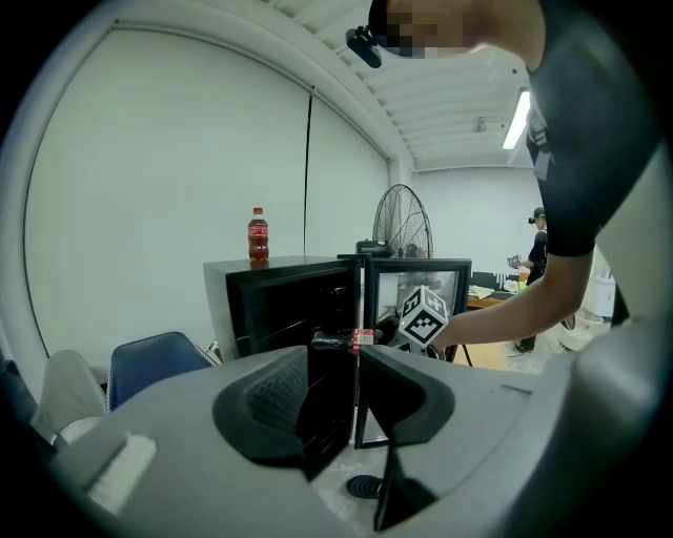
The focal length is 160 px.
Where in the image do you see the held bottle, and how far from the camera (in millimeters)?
(352, 339), 328 millimeters

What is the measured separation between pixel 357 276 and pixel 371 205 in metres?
1.710

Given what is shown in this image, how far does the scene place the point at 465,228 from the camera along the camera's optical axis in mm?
2462

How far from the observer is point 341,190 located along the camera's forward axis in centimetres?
143.2

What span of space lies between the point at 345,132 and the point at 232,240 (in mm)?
1566

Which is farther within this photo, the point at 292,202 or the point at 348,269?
the point at 292,202

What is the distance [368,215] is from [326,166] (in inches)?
32.39

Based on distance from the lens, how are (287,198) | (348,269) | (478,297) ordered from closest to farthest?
(348,269), (287,198), (478,297)

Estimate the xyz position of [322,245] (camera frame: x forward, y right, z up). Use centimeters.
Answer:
(133.0, -12.9, 20.2)

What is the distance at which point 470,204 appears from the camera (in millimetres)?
2350

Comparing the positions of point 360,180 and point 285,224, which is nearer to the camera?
point 285,224

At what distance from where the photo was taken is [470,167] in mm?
2217

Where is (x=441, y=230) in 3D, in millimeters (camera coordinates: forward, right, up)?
(2673, 1973, 736)

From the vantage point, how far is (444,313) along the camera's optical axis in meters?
0.246

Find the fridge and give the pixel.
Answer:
(279,298)

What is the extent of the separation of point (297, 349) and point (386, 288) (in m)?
0.413

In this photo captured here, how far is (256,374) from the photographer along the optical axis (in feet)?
0.225

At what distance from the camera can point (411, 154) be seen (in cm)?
240.6

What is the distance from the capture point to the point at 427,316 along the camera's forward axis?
0.786 feet
